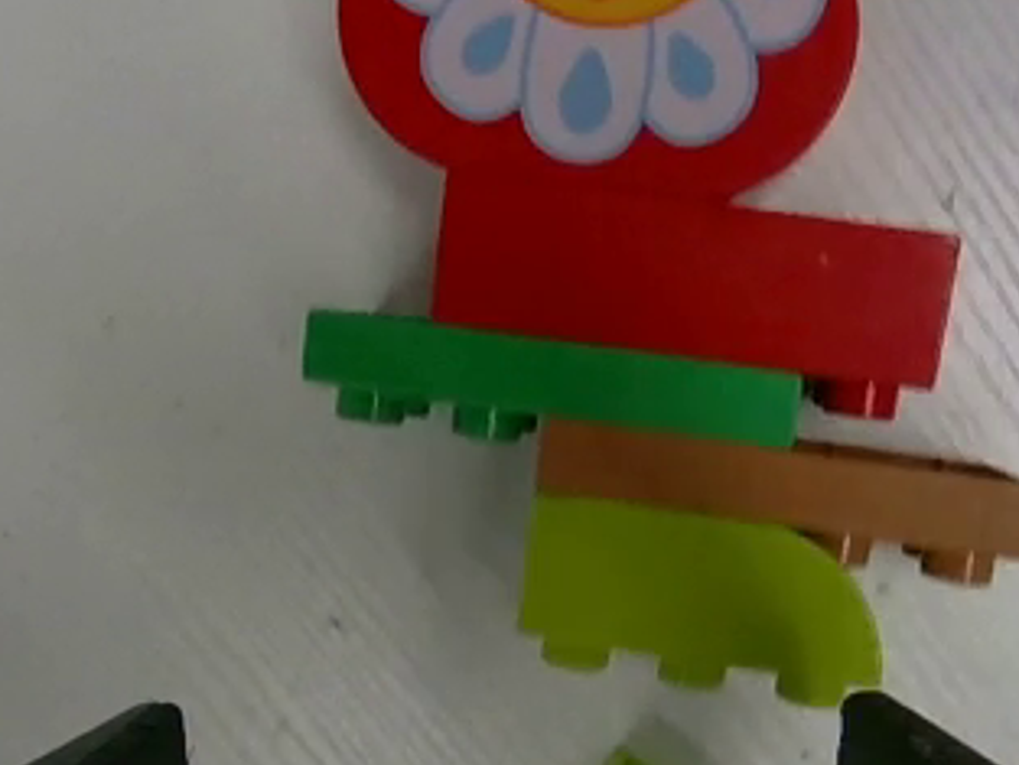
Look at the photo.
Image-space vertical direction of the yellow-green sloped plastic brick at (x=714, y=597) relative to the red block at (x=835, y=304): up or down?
Down
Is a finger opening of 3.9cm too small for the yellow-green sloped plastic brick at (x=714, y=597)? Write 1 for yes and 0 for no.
0
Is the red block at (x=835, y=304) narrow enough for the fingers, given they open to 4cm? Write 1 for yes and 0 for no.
1
